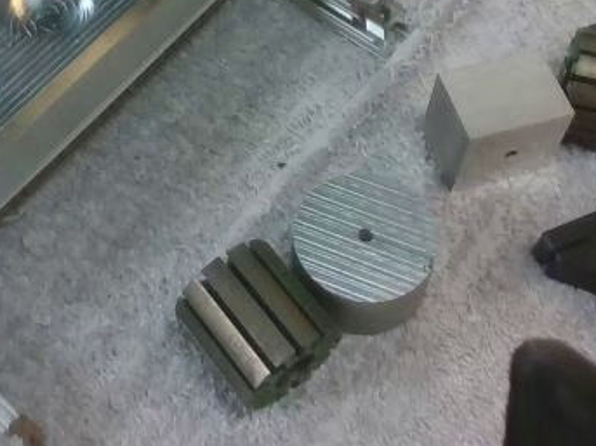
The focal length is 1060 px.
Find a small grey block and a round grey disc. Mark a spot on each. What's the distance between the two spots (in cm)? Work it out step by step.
Small grey block: at (501, 113), depth ≈ 36.2 cm
Round grey disc: at (367, 233), depth ≈ 34.9 cm
Offset across the image ≈ 6.2 cm
Depth offset = 36.2 - 34.9 = 1.3 cm
Straight-line distance = sqrt(offset across the image^2 + depth offset^2) = sqrt(6.2^2 + 1.3^2) = 6.3 cm
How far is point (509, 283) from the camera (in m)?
0.367
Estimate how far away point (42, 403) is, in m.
0.349
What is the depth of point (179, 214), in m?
0.384
